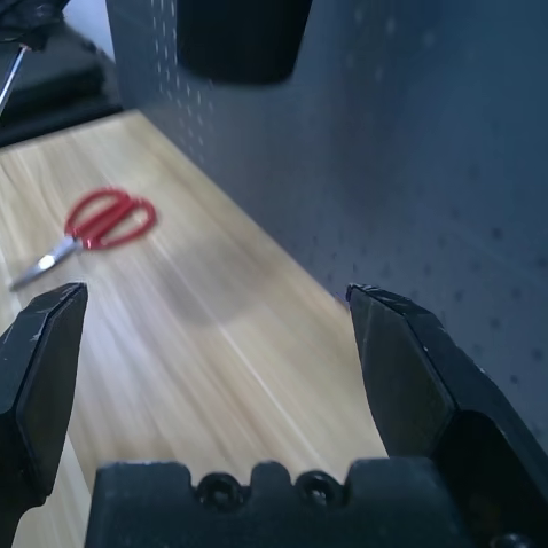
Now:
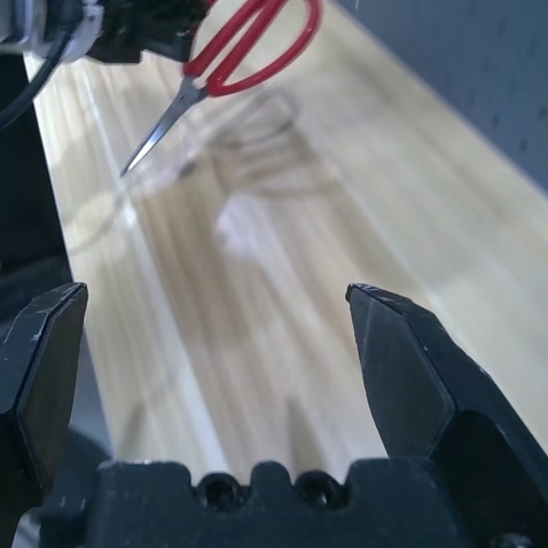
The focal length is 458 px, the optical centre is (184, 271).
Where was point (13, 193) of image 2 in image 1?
out of view
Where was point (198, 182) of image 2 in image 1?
[64, 262]
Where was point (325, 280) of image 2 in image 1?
[150, 322]
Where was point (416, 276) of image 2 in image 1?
[211, 315]
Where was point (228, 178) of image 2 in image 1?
[86, 258]
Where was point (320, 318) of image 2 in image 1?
[145, 347]
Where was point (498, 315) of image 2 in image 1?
[260, 335]
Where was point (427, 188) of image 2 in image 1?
[222, 259]
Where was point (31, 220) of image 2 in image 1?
out of view
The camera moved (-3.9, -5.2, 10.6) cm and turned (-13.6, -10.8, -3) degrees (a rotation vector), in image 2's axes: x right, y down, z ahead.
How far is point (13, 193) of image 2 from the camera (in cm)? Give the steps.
In image 1: out of view, so can't triangulate
Estimated depth: about 88.4 cm
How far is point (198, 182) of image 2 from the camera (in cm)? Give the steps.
In image 1: (64, 262)
Lens distortion: small
Corrected for the turn = (64, 262) rotated by (13.6, 10.8, 3) degrees = (154, 148)
Parallax in x = 154 - 198 = -44 px
Pixels from centre = 154 - 184 = -30 px
Depth = (focal length * move right - pixels from centre * move ahead) / parallax = (458 * (-3.9) - (-30) * 10.6) / (-44) = (-1786.2 - (-318)) / (-44) = -1468.2 / (-44) = 33.4 cm
